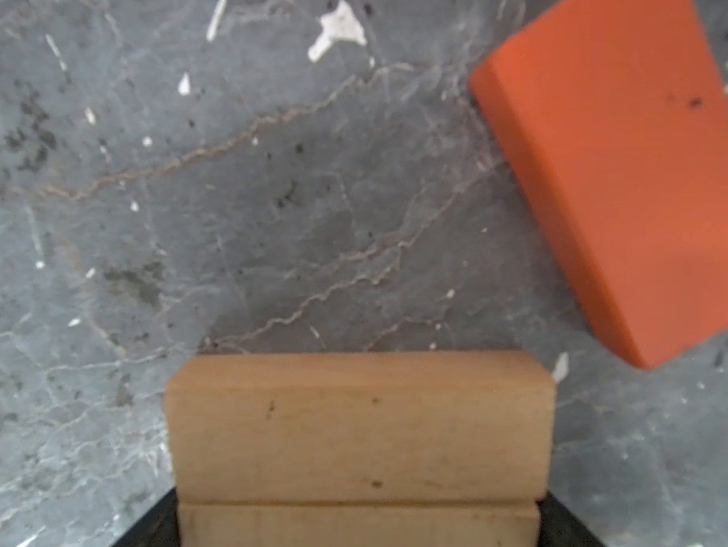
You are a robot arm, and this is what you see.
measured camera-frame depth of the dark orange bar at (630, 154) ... 6 cm
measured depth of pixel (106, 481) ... 9 cm
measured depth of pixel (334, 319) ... 9 cm
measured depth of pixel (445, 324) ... 9 cm
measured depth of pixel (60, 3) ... 7 cm
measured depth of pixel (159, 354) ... 9 cm
